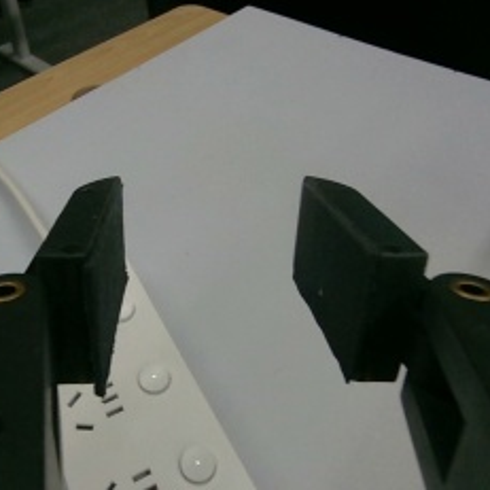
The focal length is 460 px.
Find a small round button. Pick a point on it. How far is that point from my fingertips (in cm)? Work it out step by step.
Where the fingertips would meet: at (200, 215), depth ≈ 10.8 cm
Small round button: at (198, 459), depth ≈ 19.1 cm
Ahead = object depth − fingertip depth = 19.1 − 10.8 = 8.3 cm
Right of the fingertips ≈ 0.3 cm
Down from the fingertips ≈ 9.8 cm
Distance = √(ahead² + right² + down²) = √(8.3² + 0.3² + 9.8²) = 12.8 cm
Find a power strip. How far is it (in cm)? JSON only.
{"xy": [145, 440], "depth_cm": 19.7}
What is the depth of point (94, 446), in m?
0.20
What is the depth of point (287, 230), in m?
0.32
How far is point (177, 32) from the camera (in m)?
0.55
